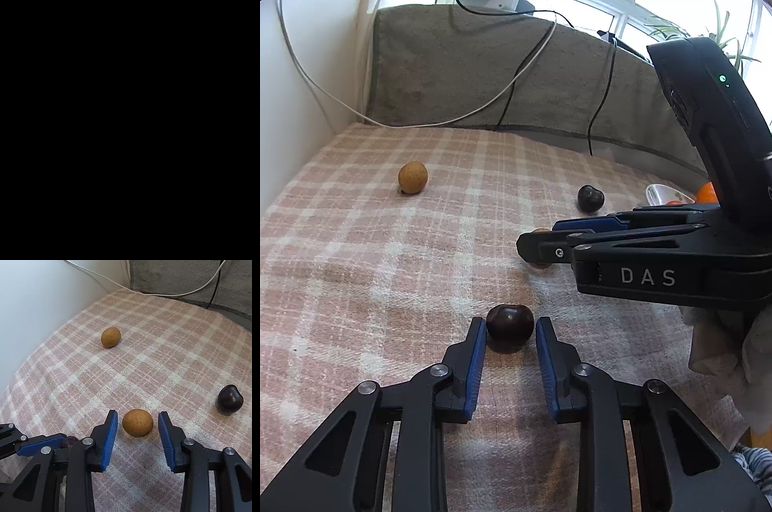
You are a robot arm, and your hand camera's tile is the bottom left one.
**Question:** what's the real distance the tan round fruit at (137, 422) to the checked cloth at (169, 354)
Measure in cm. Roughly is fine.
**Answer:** 10 cm

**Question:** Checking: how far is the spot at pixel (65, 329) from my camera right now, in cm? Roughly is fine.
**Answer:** 26 cm

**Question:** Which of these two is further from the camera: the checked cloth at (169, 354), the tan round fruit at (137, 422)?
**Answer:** The checked cloth

